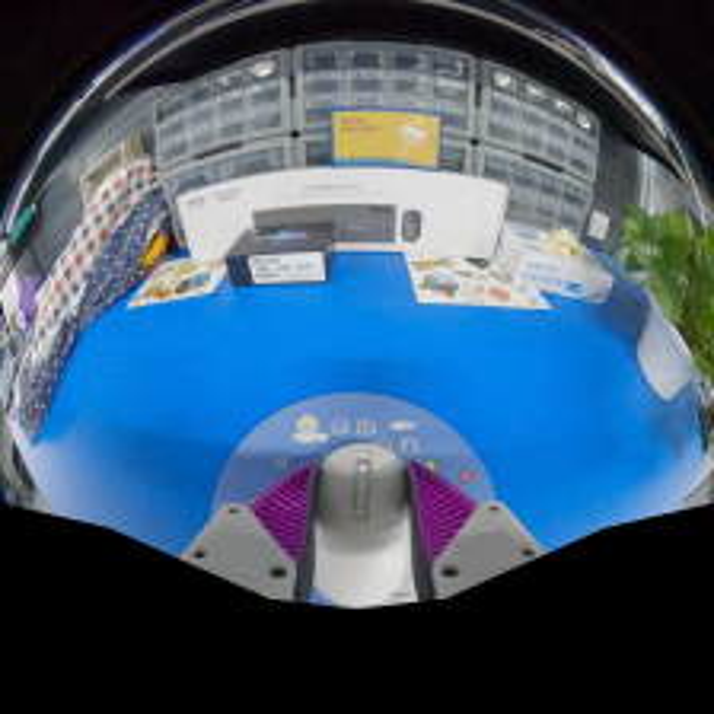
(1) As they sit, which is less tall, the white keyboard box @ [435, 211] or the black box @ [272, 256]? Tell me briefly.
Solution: It's the black box.
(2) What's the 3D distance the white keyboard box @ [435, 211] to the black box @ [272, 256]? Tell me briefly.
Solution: Approximately 24.0 cm.
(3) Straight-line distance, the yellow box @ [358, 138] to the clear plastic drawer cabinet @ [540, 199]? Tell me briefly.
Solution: Approximately 34.8 cm.
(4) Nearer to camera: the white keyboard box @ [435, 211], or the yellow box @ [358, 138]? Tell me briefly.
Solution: Looks like the yellow box.
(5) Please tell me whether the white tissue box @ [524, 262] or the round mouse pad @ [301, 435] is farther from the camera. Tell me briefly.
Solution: It's the white tissue box.
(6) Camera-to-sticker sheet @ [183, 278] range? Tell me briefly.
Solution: 39.9 cm.
